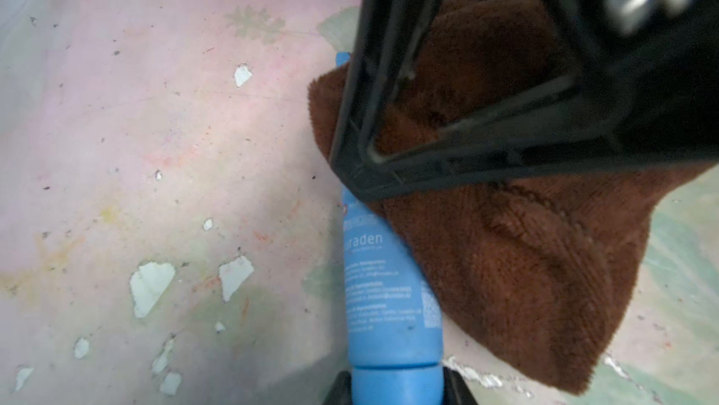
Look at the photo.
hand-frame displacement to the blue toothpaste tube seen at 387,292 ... Left 0.3 cm, up 3.0 cm, forward 0.3 cm
